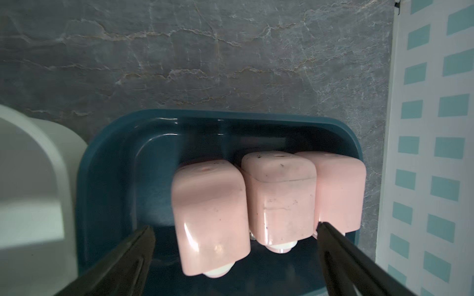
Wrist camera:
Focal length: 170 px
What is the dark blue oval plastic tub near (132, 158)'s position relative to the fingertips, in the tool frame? left by 10.1cm, up by 0.2cm, forward by 7.7cm
